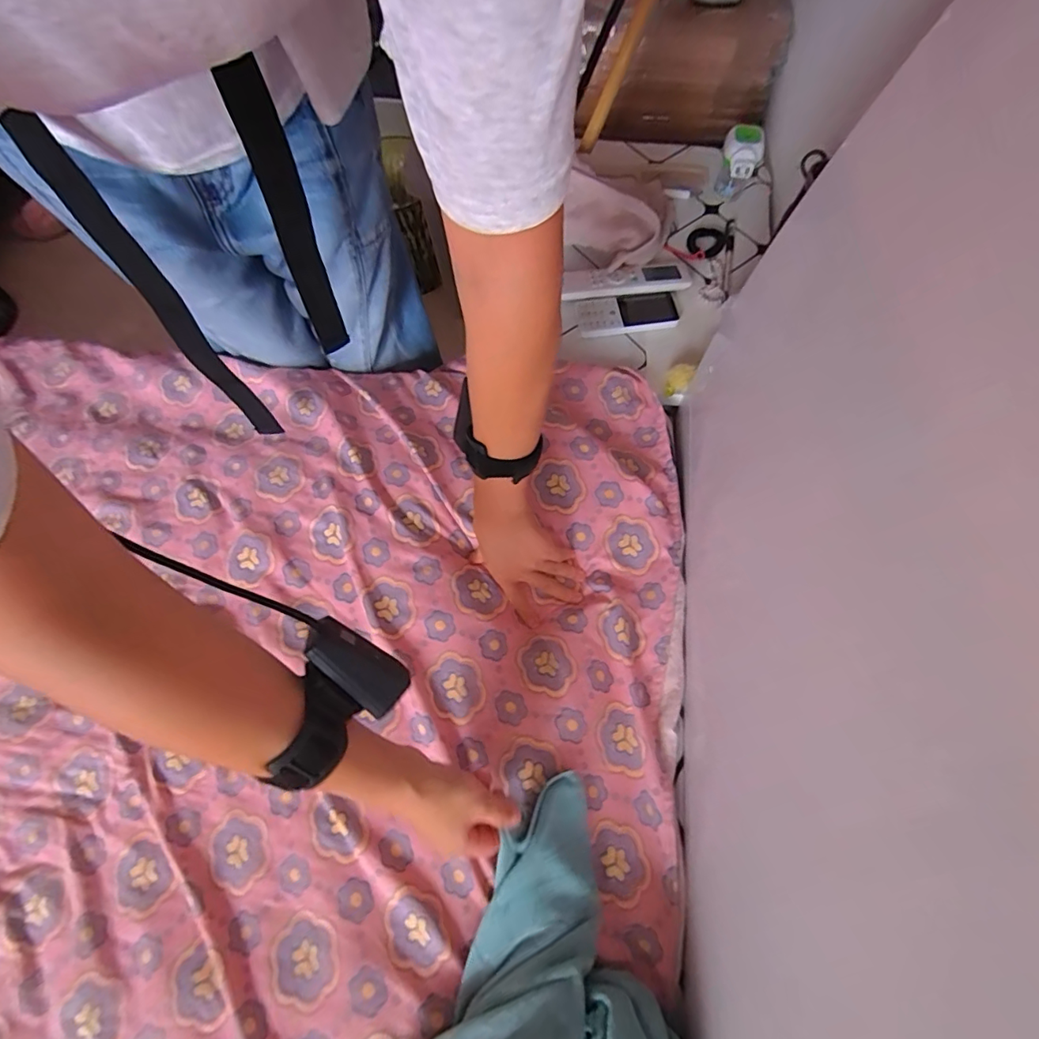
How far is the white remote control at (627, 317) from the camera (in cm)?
68.2
